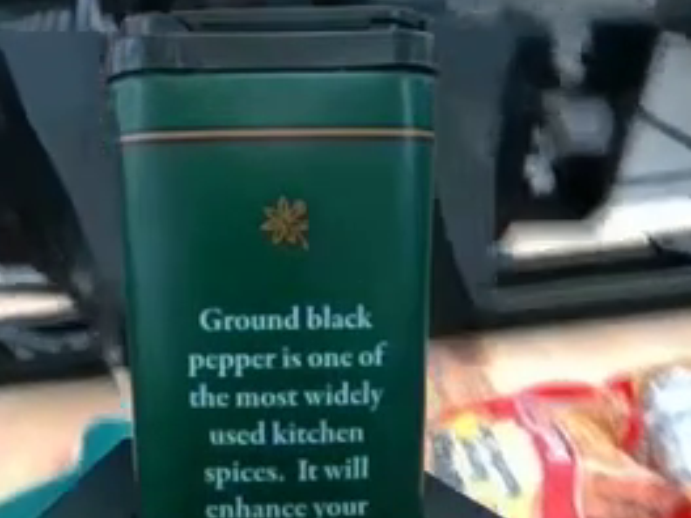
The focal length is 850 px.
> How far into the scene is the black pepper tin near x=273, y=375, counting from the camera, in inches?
3.1 inches
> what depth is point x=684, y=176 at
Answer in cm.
328.3 centimetres
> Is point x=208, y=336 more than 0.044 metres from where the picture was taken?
yes
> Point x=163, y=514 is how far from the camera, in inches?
3.0 inches
